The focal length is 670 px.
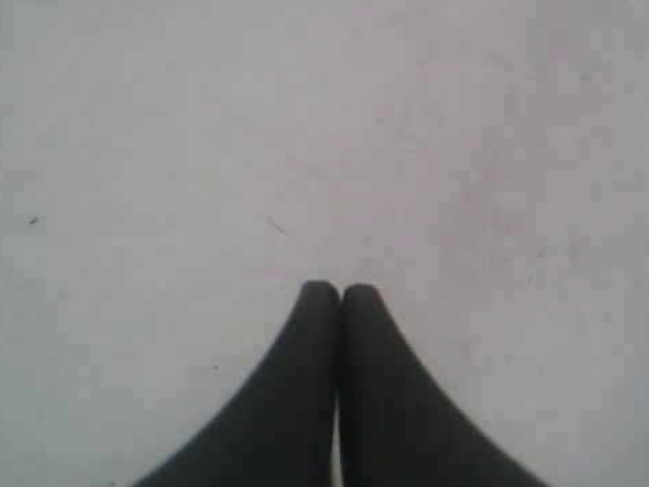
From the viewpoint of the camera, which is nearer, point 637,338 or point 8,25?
point 8,25

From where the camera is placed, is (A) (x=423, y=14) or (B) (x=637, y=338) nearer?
(A) (x=423, y=14)

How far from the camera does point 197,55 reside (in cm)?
22.6

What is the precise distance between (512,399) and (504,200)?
0.09 metres

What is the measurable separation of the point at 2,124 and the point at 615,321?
250 mm

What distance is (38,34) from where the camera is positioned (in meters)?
0.22

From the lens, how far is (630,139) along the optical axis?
263 mm

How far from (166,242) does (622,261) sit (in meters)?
0.18

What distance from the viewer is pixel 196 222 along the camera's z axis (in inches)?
9.63

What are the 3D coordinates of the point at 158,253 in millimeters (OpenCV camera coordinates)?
(-60, 3, 246)

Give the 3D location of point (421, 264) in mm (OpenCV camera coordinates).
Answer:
(38, 8, 265)

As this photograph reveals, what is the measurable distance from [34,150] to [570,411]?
0.24 metres

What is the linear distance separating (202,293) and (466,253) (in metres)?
0.10

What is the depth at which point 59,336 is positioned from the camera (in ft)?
0.82

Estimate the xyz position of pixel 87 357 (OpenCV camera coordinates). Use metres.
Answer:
(-0.086, 0.041, 0.255)

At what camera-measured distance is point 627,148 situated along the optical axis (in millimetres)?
264

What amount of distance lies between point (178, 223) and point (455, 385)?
0.435 feet

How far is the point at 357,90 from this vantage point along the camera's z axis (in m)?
0.24

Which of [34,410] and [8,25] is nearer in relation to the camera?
[8,25]

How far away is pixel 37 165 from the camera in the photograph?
0.23m

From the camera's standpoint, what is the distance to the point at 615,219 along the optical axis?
0.896 ft
